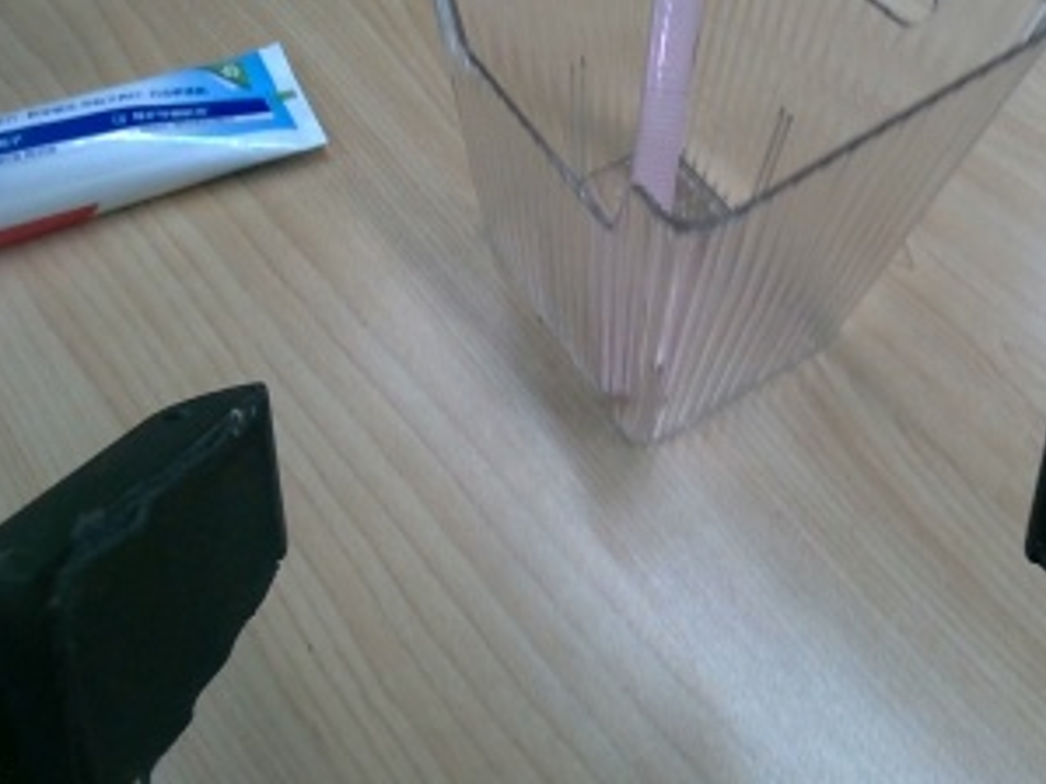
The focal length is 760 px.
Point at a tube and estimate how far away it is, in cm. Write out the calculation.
Position in the image: (57, 152)
Endpoints: (55, 104), (87, 215)
Size in pixels = √((87 - 55)² + (215 - 104)²) = 116 px
Physical size ≈ 3.8 cm
Distance = focal length × physical size / size in pixels = 760 × 3.8 / 116 = 24.9 cm
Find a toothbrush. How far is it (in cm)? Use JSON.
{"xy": [662, 85], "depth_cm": 18.6}
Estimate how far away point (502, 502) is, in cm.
21.3
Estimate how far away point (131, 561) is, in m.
0.06
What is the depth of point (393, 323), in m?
0.24
